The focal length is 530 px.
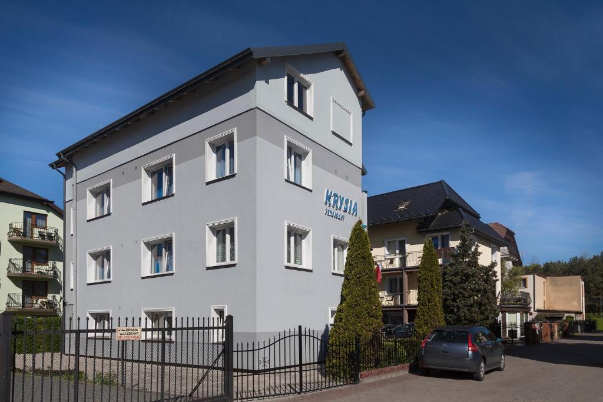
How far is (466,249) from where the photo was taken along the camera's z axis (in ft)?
89.7

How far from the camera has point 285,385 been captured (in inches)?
516

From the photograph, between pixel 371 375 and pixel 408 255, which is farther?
pixel 408 255

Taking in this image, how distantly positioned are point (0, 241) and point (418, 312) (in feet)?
101

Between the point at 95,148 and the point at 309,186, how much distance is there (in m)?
10.5

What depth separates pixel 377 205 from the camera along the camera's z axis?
134 feet

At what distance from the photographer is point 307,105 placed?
64.7ft

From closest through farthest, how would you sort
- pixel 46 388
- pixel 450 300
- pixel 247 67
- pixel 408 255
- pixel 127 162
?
pixel 46 388 → pixel 247 67 → pixel 127 162 → pixel 450 300 → pixel 408 255

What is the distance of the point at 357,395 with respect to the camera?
12336 millimetres

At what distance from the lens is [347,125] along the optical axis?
2242 cm

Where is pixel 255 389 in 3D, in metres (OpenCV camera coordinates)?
(-1.11, 4.60, 13.02)

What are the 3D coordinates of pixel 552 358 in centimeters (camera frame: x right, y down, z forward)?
(1061, 668, 2261)

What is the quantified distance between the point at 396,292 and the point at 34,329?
102 ft

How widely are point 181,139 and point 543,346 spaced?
2405cm

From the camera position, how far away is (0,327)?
26.1ft

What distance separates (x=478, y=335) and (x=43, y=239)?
35188 millimetres

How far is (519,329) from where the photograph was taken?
3966 cm

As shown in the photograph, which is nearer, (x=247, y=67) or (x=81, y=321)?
(x=247, y=67)

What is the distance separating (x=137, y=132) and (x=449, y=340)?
14005mm

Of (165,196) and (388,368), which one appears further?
(165,196)

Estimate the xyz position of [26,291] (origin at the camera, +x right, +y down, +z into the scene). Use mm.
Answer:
(-20195, 6667, 39250)

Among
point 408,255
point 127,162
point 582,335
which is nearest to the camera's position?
point 127,162

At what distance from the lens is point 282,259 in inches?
670
